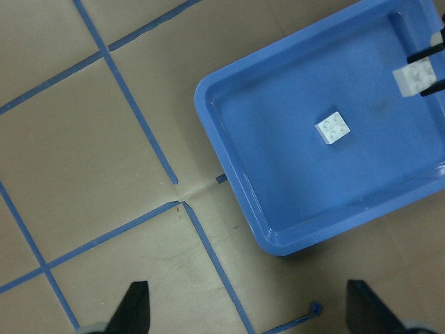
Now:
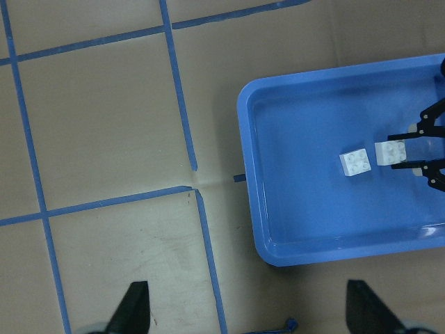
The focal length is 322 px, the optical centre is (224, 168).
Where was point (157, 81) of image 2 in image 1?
[112, 106]
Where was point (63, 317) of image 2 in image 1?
out of view
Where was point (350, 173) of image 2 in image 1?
[330, 141]
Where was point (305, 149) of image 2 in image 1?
[278, 130]
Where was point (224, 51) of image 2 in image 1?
[168, 57]
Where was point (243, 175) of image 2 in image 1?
[224, 174]
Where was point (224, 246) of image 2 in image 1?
[228, 249]
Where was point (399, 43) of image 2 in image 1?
out of view
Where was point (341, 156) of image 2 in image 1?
[316, 126]
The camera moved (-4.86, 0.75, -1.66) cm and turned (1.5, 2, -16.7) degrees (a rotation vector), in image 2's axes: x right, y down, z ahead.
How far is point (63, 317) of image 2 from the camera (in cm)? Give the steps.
Match in image 1: out of view, so can't triangulate
Depth ≈ 50.1 cm
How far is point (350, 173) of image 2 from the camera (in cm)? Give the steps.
Match in image 1: (330, 141)
Lens distortion: small
Corrected for the turn = (330, 141) rotated by (-1.5, -2, 16.7) degrees = (320, 179)
Shift in x = 320 - 350 = -30 px
Pixels from centre = 320 - 224 = 96 px
Depth = (focal length × move right - pixels from centre × move ahead) / shift = (322 × (-4.86) - 96 × (-1.66)) / (-30) = (-1564.92 - (-159.36)) / (-30) = -1405.56 / (-30) = 46.9 cm
